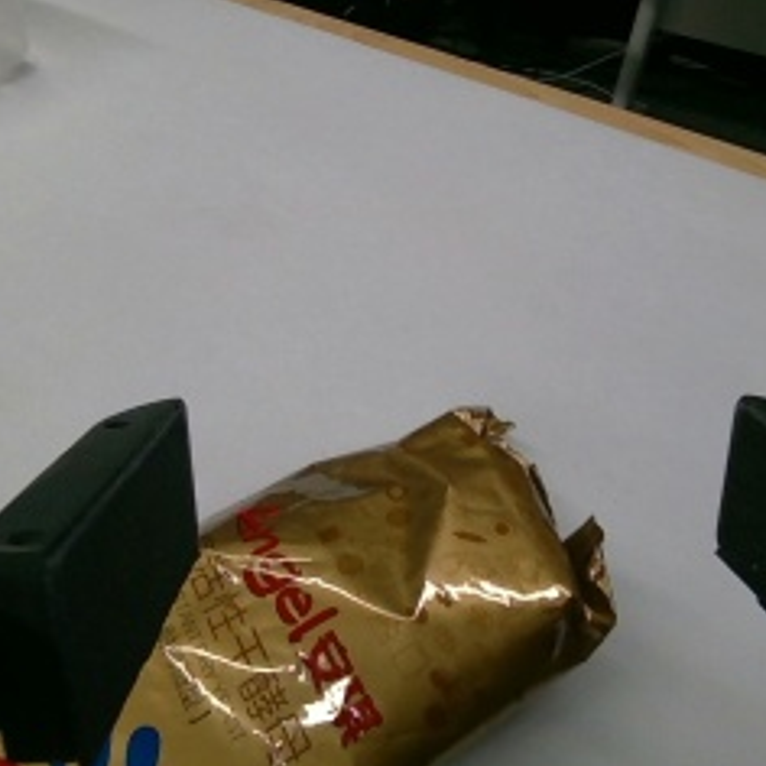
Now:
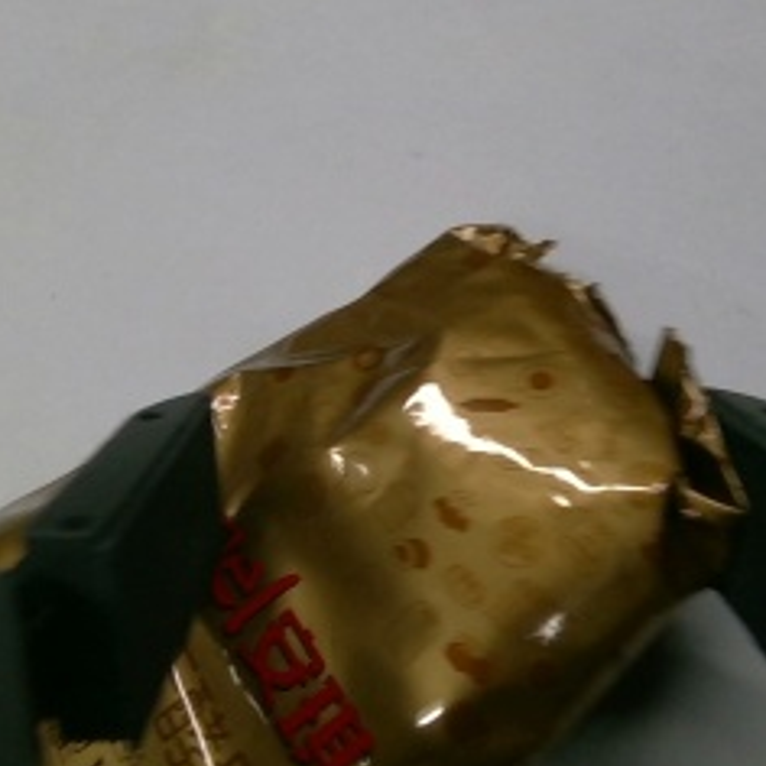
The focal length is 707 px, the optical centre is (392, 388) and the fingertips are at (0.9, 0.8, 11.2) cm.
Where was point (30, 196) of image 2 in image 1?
[116, 311]
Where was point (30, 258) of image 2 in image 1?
[116, 360]
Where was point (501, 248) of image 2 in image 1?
[483, 428]
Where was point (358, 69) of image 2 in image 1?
[371, 257]
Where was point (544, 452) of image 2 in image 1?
[499, 572]
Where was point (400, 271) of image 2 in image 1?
[418, 433]
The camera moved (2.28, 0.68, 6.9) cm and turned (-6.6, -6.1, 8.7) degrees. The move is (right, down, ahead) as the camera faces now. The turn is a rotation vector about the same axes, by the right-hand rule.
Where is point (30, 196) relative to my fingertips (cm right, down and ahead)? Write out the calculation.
Match in image 1: (116, 311)
Lens distortion: small
Without the rotation = (116, 311) rotated by (6.6, 6.1, -8.7) degrees = (182, 268)
Shift in x = 182 − 30 = 152 px
Pixels from centre = 182 − 392 = -210 px
Depth = (focal length × move right − pixels from centre × move ahead) / shift = (707 × 2.28 − (-210) × 6.9) / 152 = (1611.96 − (-1449)) / 152 = 3060.96 / 152 = 20.1 cm
Right of the camera = (x − centre x) × depth / focal length = (30 − 392) × 20.1 / 707 = -10.3 cm
Down from the camera = (y − centre y) × depth / focal length = (196 − 388) × 20.1 / 707 = -5.5 cm
From the fingertips = (right, down, depth) − fingertips = (-10.3, -5.5, 20.1) − (0.9, 0.8, 11.2) = (-11.2, -6.3, 8.9) cm
Between the fingers? no
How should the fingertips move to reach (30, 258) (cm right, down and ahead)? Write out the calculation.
Match in image 1: (116, 360)
Lens distortion: small
Without the rotation = (116, 360) rotated by (6.6, 6.1, -8.7) degrees = (191, 316)
Shift in x = 191 − 30 = 161 px
Pixels from centre = 191 − 392 = -201 px
Depth = (focal length × move right − pixels from centre × move ahead) / shift = (707 × 2.28 − (-201) × 6.9) / 161 = (1611.96 − (-1386.9)) / 161 = 2998.86 / 161 = 18.6 cm
Right of the camera = (x − centre x) × depth / focal length = (30 − 392) × 18.6 / 707 = -9.5 cm
Down from the camera = (y − centre y) × depth / focal length = (258 − 388) × 18.6 / 707 = -3.4 cm
From the fingertips = (right, down, depth) − fingertips = (-9.5, -3.4, 18.6) − (0.9, 0.8, 11.2) = (-10.4, -4.2, 7.4) cm
Between the fingers? no
